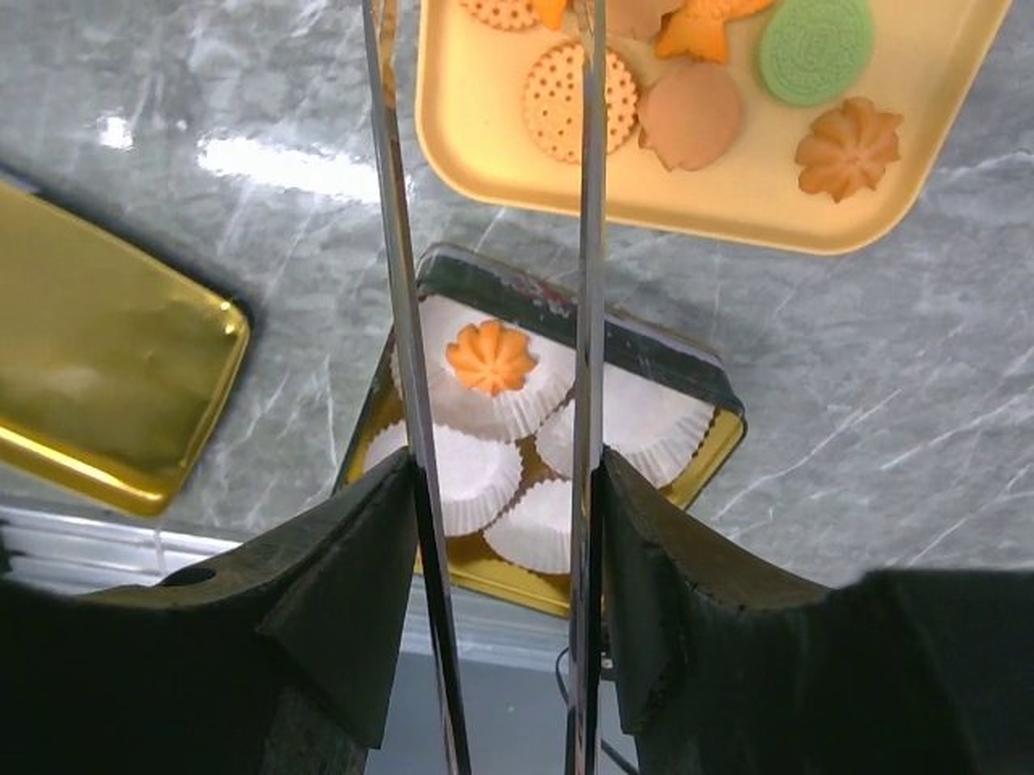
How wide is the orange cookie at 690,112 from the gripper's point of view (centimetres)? Approximately 4.1 centimetres.
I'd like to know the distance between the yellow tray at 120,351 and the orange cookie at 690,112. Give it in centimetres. 31.3 centimetres or so.
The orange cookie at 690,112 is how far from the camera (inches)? 10.1 inches from the camera.
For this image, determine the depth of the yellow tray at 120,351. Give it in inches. Somewhere near 13.4 inches.
